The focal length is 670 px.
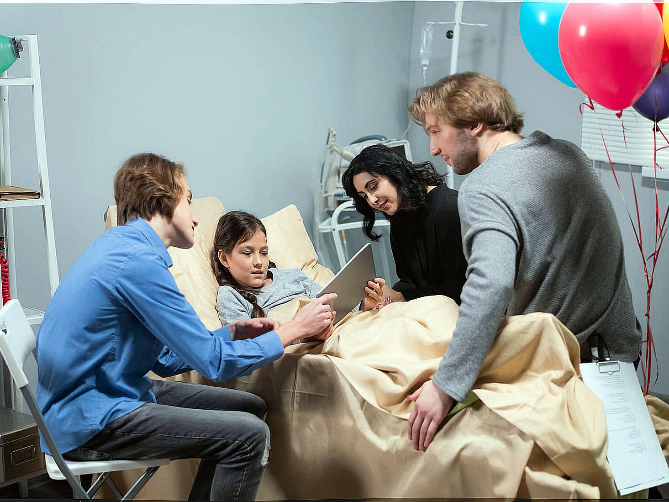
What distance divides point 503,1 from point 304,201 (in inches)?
51.6

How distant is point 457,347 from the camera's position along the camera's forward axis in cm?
134

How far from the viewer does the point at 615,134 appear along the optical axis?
111 inches

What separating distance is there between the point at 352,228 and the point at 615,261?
6.53 ft

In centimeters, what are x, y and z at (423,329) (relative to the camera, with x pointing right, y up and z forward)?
(20, -18, 154)

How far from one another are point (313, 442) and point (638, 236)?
181 centimetres

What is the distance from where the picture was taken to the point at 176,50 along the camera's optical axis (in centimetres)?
262

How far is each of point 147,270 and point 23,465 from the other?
0.99 m

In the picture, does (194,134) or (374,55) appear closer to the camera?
(194,134)

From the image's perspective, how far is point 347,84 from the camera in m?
3.35

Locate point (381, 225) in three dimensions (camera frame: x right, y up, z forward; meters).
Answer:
(0.23, 0.13, 3.29)

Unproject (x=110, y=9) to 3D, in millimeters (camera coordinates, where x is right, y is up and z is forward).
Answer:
(-808, 872, 2395)

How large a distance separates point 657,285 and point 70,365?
231 cm

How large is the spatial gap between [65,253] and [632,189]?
2.27 metres

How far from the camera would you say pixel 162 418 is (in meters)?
1.45

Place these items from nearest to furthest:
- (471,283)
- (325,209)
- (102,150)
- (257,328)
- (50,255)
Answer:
(471,283)
(257,328)
(50,255)
(102,150)
(325,209)

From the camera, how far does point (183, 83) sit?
8.72 ft

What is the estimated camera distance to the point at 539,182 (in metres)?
1.43

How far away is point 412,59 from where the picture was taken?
3.63 meters

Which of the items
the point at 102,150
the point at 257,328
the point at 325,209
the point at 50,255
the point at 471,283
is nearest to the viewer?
the point at 471,283

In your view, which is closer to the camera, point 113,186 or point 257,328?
point 257,328

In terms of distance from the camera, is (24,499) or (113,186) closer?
(24,499)

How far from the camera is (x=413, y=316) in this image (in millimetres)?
1605
